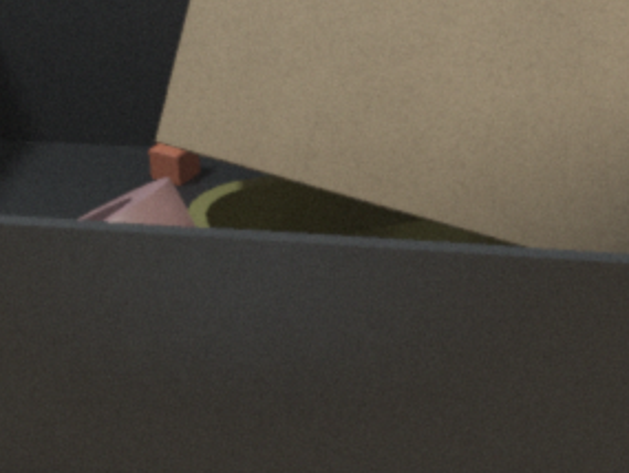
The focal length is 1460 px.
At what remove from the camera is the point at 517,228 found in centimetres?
52.7

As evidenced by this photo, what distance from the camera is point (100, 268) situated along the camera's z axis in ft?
1.39

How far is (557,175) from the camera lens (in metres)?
0.52

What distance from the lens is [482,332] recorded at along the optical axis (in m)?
0.41

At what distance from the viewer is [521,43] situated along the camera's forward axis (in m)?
0.52

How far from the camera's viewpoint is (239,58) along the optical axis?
0.53 meters

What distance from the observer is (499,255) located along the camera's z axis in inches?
15.62

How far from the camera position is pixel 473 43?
0.52 m
